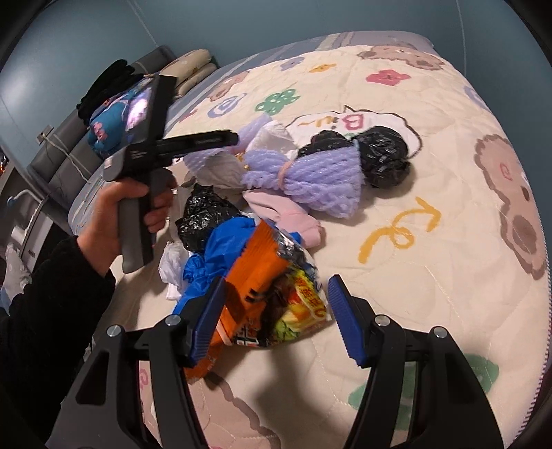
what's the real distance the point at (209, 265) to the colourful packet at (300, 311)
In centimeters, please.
8.6 centimeters
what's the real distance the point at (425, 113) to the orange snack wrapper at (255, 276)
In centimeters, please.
28.7 centimeters
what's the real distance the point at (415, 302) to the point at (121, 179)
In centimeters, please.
26.9 centimeters
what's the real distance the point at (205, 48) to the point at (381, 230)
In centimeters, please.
221.1 centimeters
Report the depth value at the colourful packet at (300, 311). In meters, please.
The colourful packet at (300, 311) sits about 0.119 meters away.
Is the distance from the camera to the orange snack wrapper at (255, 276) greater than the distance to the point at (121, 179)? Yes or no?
No
